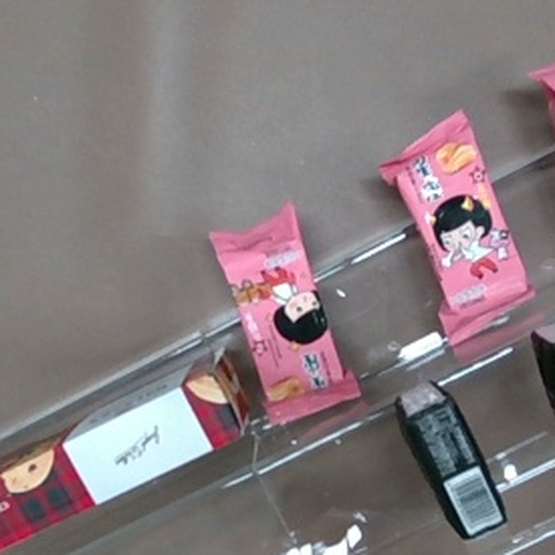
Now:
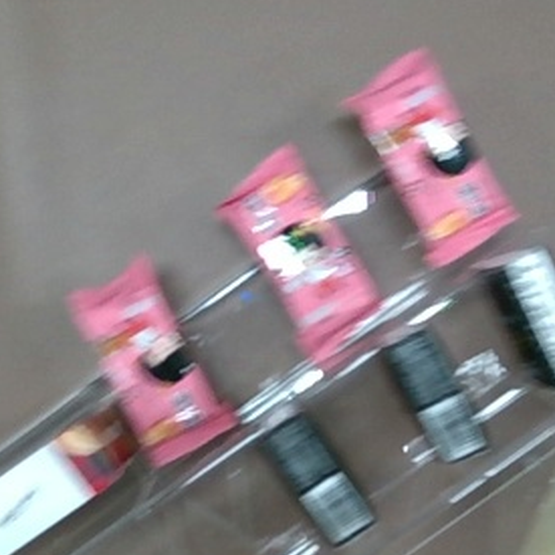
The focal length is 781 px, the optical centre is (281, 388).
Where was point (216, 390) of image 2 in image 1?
[346, 355]
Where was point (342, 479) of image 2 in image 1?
[478, 472]
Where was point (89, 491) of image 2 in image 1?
[214, 442]
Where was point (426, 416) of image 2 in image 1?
out of view
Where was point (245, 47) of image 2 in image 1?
out of view
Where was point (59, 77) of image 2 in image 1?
[226, 1]
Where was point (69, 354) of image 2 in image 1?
[193, 290]
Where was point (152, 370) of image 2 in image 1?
[287, 326]
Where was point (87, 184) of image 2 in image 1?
[238, 120]
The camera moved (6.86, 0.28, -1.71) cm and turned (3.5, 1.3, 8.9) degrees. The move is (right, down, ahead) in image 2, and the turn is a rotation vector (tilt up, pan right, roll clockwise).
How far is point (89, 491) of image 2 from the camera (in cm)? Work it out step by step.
Same point in image 1: (214, 442)
Lens distortion: small
Corrected for the turn = (214, 442) rotated by (-3.5, -1.3, -8.9) degrees = (209, 501)
Shift in x = 209 − 89 = 120 px
Pixels from centre = 209 − 281 = -72 px
Depth = (focal length × move right − pixels from centre × move ahead) ÷ shift = (781 × 6.86 − (-72) × (-1.71)) ÷ 120 = (5357.66 − 123.12) ÷ 120 = 5234.54 ÷ 120 = 43.6 cm
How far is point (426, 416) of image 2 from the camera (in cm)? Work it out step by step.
Same point in image 1: out of view, so can't triangulate
Depth ≈ 40.6 cm
